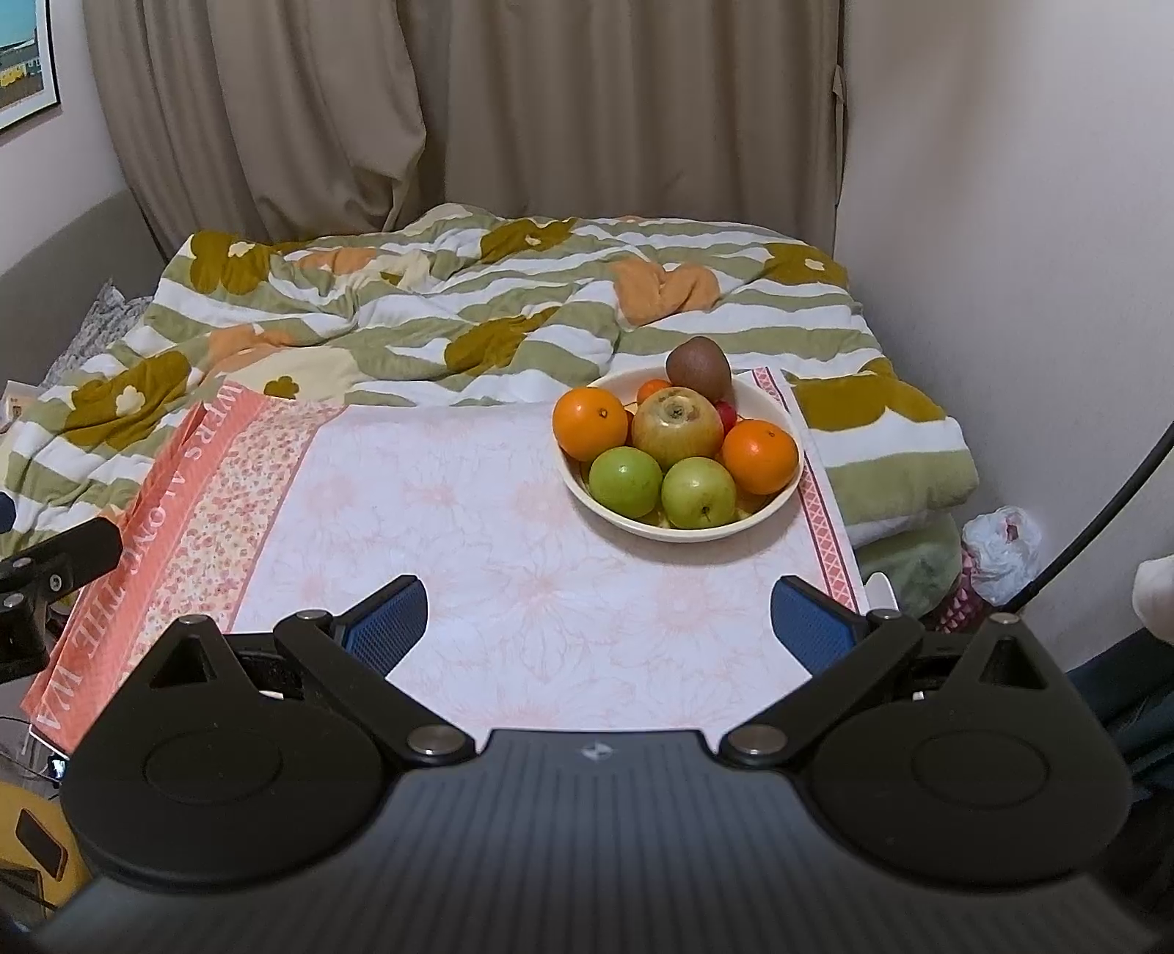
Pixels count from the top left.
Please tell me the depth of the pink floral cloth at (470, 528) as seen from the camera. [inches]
16.4 inches

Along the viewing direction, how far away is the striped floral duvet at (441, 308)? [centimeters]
99.7 centimeters

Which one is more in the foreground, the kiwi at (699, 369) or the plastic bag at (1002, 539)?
the kiwi

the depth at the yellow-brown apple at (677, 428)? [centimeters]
40.2 centimeters

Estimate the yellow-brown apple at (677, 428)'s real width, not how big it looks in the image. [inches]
2.7 inches

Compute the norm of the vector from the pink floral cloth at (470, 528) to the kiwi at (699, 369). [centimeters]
22.8 centimeters

